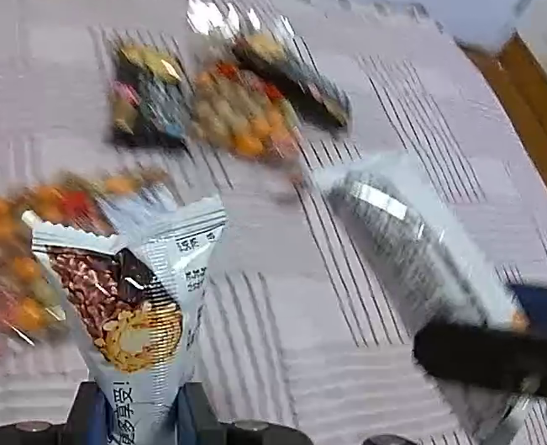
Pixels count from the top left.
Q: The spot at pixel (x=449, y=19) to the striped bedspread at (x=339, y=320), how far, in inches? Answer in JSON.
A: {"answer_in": 64.3}
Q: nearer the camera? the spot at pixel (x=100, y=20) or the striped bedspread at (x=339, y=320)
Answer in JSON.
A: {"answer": "striped bedspread at (x=339, y=320)"}
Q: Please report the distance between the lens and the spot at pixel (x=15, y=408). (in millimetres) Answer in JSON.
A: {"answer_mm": 300}
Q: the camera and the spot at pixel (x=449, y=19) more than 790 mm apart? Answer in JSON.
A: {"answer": true}
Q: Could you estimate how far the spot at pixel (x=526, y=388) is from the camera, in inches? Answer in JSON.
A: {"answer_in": 5.5}
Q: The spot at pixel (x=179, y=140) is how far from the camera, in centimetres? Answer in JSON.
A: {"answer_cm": 44.1}
